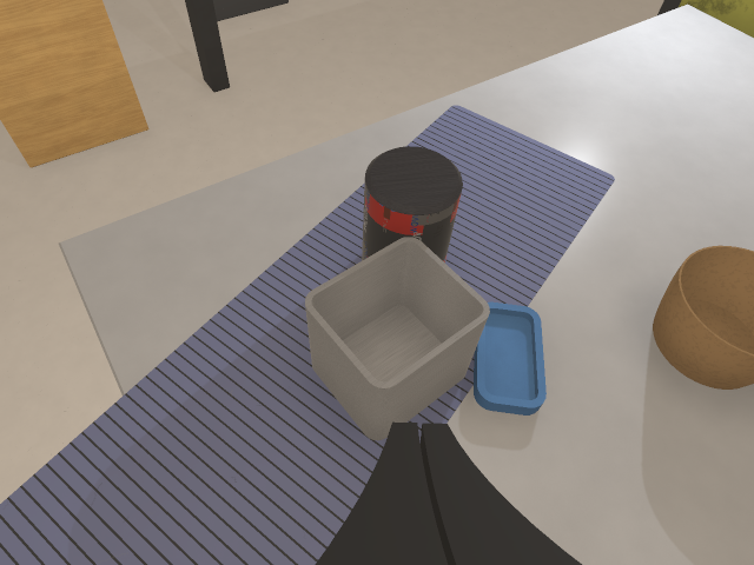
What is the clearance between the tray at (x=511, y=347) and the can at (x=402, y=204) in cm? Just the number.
4.5

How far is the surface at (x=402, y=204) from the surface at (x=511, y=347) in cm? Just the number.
15.2

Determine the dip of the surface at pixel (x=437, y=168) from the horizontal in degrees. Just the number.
0

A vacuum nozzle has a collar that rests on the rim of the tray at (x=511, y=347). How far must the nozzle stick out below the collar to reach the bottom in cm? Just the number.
0.8

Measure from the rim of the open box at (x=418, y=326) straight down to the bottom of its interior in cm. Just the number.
8.3

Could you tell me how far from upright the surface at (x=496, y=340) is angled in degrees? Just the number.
90

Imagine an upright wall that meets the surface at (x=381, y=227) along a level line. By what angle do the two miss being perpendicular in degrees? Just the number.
90

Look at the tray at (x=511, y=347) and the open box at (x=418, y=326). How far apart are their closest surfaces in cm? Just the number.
0.6

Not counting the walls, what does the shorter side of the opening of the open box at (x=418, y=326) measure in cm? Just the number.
7.9

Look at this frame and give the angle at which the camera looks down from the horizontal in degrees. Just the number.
53

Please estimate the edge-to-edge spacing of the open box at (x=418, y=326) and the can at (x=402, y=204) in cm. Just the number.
0.5

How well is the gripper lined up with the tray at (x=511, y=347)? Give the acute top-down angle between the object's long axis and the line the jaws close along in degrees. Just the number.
84

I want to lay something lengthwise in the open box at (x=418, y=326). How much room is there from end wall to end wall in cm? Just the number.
9.1

